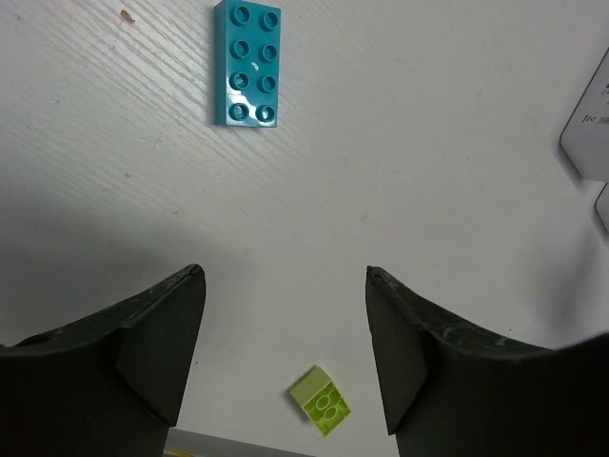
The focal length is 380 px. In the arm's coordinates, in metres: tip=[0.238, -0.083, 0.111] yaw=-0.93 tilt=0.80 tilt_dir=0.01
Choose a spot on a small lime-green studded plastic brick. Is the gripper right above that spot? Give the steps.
Small lime-green studded plastic brick: at (316, 392)
Where the gripper would land: (205, 222)
Offset right in the picture: about 0.071 m
Offset up in the picture: about -0.142 m
Picture right, in the arm's axes = (cos(yaw), sin(yaw)) = (cos(-0.93), sin(-0.93)) = (0.598, -0.802)
Picture up, in the arm's axes = (-sin(yaw), cos(yaw)) = (0.802, 0.598)
Move = offset right * picture right + offset up * picture up = 0.071 * (0.598, -0.802) + (-0.142) * (0.802, 0.598) = (-0.071, -0.142) m
New position = tip + move = (0.238, -0.083) + (-0.071, -0.142) = (0.167, -0.225) m
Length of the move = sqrt((-0.071)^2 + (-0.142)^2) = 0.159 m
Lined up (within 0.02 m)? 0.159 >= 0.02, so no
